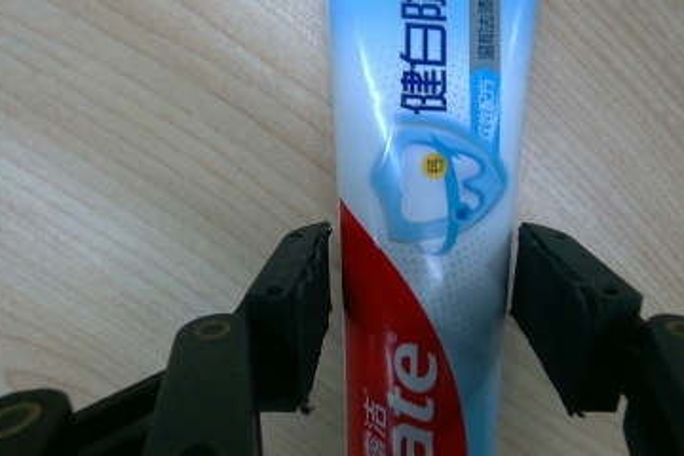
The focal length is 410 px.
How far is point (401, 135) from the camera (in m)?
0.091
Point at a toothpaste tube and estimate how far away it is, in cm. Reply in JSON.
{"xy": [430, 59], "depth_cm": 9.1}
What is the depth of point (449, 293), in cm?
9.1
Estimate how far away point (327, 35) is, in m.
0.111
